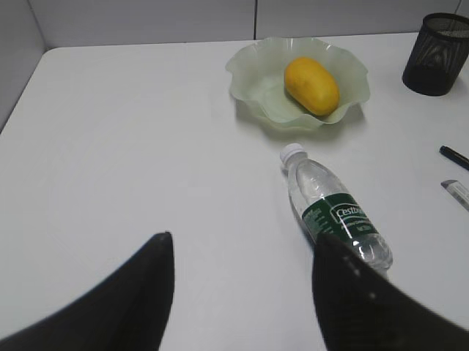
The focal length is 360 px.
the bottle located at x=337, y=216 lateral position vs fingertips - right: 0.100 m
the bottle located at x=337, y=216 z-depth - 0.363 m
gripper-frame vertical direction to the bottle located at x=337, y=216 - down
